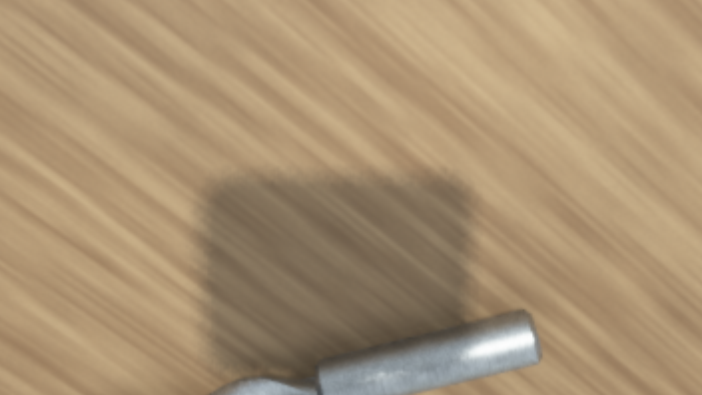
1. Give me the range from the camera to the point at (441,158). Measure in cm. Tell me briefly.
The camera sees the point at (441,158) at a depth of 15.7 centimeters.
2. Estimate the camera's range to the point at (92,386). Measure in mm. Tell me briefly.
The range from the camera to the point at (92,386) is 175 millimeters.
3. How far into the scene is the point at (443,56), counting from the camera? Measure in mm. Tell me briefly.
From the lens, the point at (443,56) is about 151 millimeters away.
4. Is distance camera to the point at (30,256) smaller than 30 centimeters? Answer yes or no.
yes
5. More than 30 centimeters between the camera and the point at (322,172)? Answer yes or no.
no
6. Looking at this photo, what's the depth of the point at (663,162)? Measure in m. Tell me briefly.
From the viewpoint of this photo, the point at (663,162) is 0.157 meters away.
